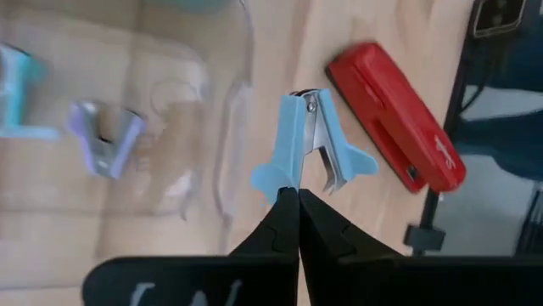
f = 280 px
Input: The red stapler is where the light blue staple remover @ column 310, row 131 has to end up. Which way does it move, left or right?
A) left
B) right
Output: B
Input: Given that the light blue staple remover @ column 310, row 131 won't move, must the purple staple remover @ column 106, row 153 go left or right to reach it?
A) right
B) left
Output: A
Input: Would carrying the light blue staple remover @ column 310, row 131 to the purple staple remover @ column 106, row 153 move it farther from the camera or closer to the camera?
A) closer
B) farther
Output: B
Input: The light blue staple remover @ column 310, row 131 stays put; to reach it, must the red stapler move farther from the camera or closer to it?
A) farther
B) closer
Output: B
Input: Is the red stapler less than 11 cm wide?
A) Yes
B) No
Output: A
